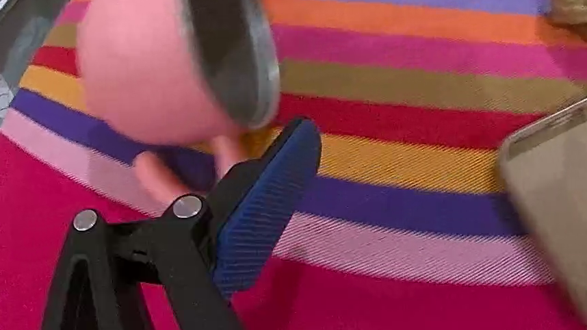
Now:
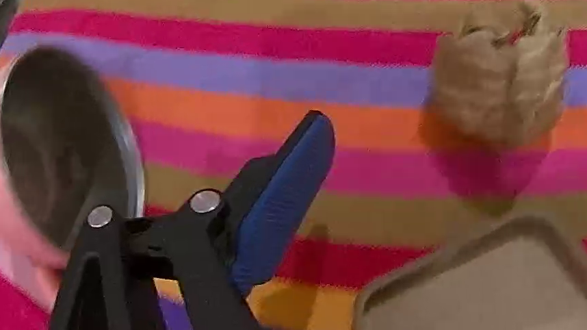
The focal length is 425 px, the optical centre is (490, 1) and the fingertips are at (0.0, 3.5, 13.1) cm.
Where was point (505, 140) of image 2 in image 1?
out of view
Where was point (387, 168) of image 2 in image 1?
[514, 57]
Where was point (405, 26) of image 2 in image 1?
out of view
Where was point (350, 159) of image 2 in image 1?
[482, 49]
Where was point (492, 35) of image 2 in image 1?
out of view
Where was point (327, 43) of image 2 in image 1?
out of view
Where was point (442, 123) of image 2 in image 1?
[553, 26]
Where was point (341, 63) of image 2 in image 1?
out of view
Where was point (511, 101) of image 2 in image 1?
out of view
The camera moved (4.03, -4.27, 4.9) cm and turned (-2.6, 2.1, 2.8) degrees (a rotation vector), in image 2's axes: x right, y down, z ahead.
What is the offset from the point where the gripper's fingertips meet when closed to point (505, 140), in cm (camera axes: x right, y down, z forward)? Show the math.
Same point in image 1: out of view, so can't triangulate
Estimated depth ≈ 13.7 cm
Right of the camera ≈ 0.5 cm
Down from the camera ≈ 4.7 cm
Offset = (right, down, depth) - fingertips = (0.5, 4.7, 13.7) - (0.0, 3.5, 13.1) = (0.5, 1.2, 0.6) cm
Between the fingers? maybe
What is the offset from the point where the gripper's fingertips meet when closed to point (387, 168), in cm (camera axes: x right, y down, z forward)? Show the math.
Same point in image 1: (514, 57)
Lens distortion: too large to triangulate
Estimated depth ≈ 13.7 cm
Right of the camera ≈ -3.6 cm
Down from the camera ≈ 5.9 cm
Offset = (right, down, depth) - fingertips = (-3.6, 5.9, 13.7) - (0.0, 3.5, 13.1) = (-3.6, 2.4, 0.6) cm
Between the fingers? no
